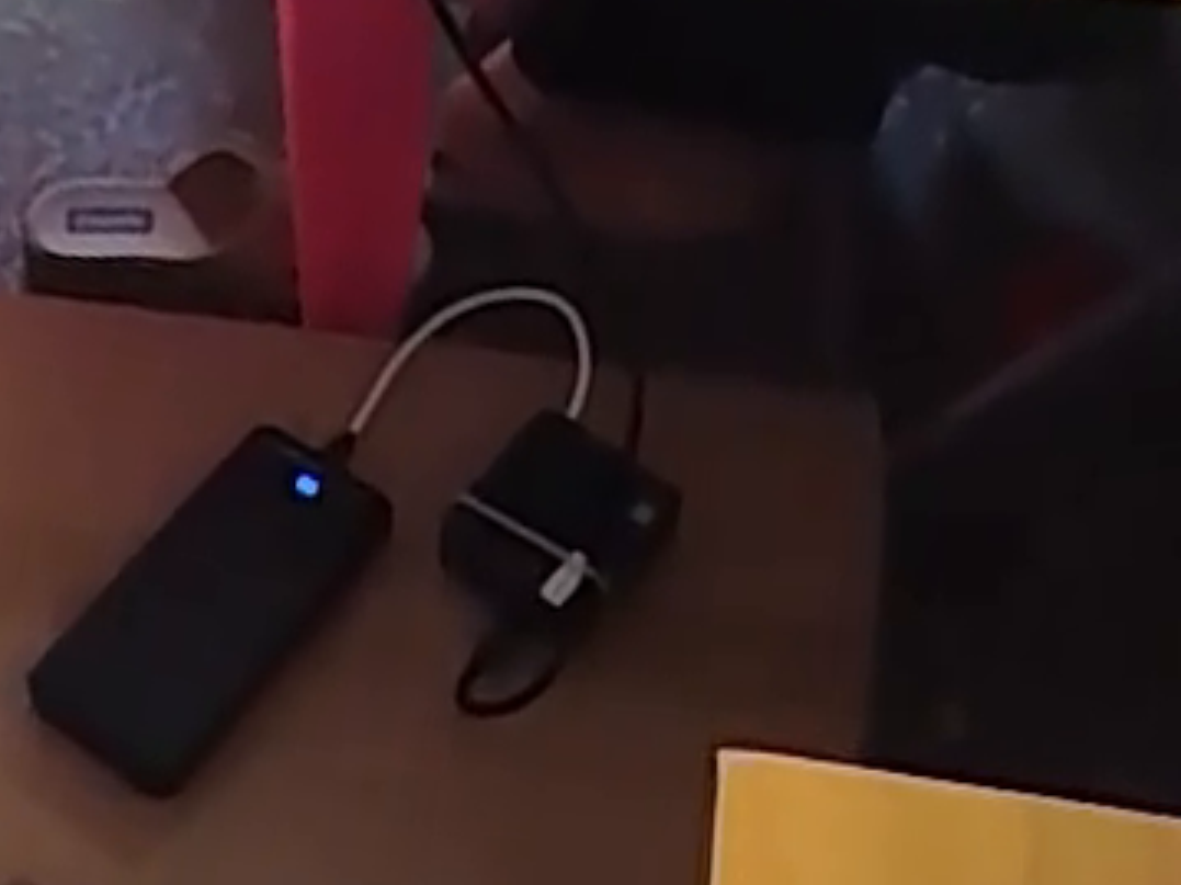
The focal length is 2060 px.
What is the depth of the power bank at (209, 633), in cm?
83.9
